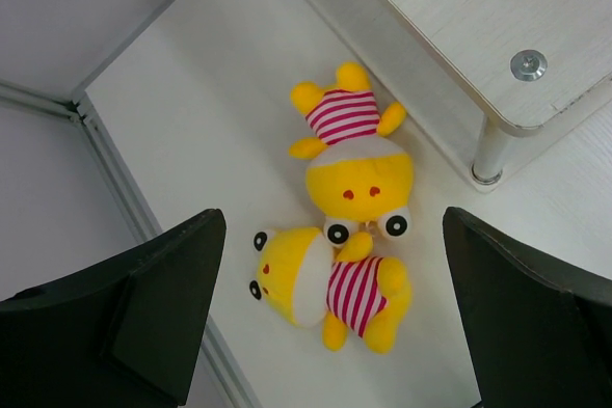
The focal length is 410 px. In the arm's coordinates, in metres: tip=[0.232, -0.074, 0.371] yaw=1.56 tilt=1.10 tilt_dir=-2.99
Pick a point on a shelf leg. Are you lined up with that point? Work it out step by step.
Shelf leg: pixel (496, 145)
Spot straight below the gripper: (430, 240)
Offset right in the image ≈ 0.065 m
Offset up in the image ≈ 0.053 m
Image right, in the arm's axes = (cos(yaw), sin(yaw)) = (cos(1.56), sin(1.56)) = (0.011, 1.000)
Image up, in the arm's axes = (-sin(yaw), cos(yaw)) = (-1.000, 0.011)
Move = offset right · image right + offset up · image up = 0.065 · (0.011, 1.000) + 0.053 · (-1.000, 0.011) = (-0.052, 0.066) m
Target = tip + move = (0.232, -0.074) + (-0.052, 0.066) = (0.180, -0.008) m
Length of the move = √((-0.052)² + 0.066²) = 0.084 m
Lined up (within 0.02 m)? 0.084 ≥ 0.02, so no
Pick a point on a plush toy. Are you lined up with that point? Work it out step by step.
Plush toy: pixel (357, 291)
Spot straight below the gripper: (430, 240)
Offset right in the image ≈ -0.069 m
Offset up in the image ≈ -0.053 m
Image right, in the arm's axes = (cos(yaw), sin(yaw)) = (cos(1.56), sin(1.56)) = (0.011, 1.000)
Image up, in the arm's axes = (-sin(yaw), cos(yaw)) = (-1.000, 0.011)
Move = offset right · image right + offset up · image up = -0.069 · (0.011, 1.000) + (-0.053) · (-1.000, 0.011) = (0.052, -0.070) m
Target = tip + move = (0.232, -0.074) + (0.052, -0.070) = (0.284, -0.144) m
Length of the move = √(0.052² + (-0.070)²) = 0.087 m
Lined up (within 0.02 m)? 0.087 ≥ 0.02, so no
